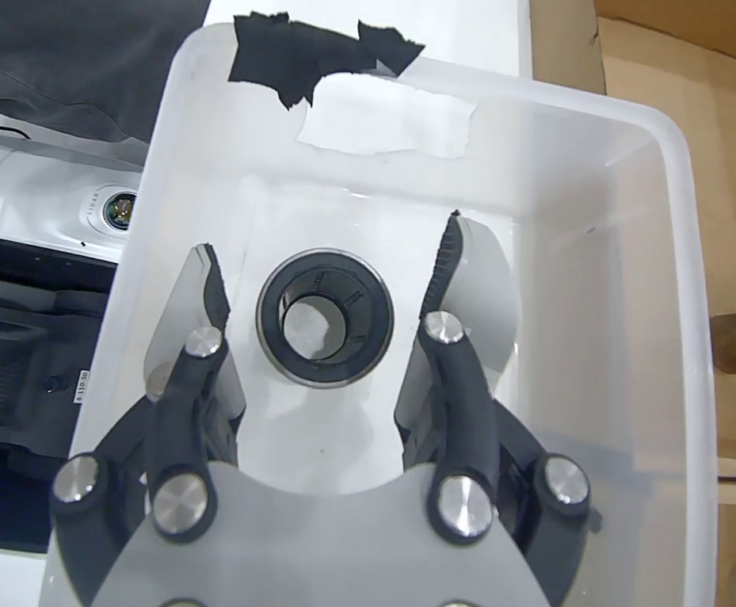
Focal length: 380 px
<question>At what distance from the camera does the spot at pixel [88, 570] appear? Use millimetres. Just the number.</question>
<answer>62</answer>
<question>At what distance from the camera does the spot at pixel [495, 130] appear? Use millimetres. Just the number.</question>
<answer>160</answer>
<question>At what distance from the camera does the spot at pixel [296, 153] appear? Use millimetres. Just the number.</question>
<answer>193</answer>
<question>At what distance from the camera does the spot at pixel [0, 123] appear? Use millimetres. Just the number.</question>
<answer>403</answer>
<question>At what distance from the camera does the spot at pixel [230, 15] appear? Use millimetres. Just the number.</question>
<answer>223</answer>
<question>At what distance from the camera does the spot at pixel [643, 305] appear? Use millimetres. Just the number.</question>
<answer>154</answer>
